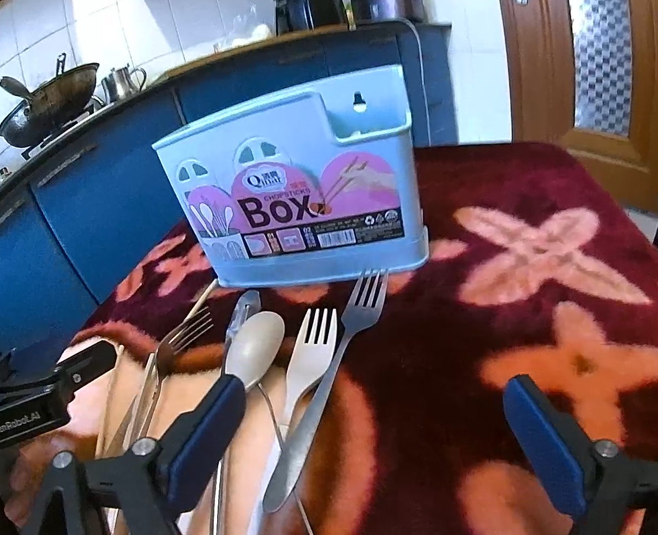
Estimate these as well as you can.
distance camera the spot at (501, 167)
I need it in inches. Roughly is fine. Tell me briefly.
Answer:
The spot at (501, 167) sits 14 inches from the camera.
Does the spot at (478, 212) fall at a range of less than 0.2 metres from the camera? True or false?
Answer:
False
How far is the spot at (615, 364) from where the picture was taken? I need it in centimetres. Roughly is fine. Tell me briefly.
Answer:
Looking through the camera, the spot at (615, 364) is about 12 centimetres away.
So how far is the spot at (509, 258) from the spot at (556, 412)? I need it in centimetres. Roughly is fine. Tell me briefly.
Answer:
A string stretched from the spot at (509, 258) to the spot at (556, 412) would measure 17 centimetres.
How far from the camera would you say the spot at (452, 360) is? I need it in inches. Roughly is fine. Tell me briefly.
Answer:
The depth of the spot at (452, 360) is 6 inches.
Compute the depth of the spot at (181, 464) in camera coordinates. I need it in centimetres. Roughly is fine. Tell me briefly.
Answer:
The distance from the camera to the spot at (181, 464) is 6 centimetres.
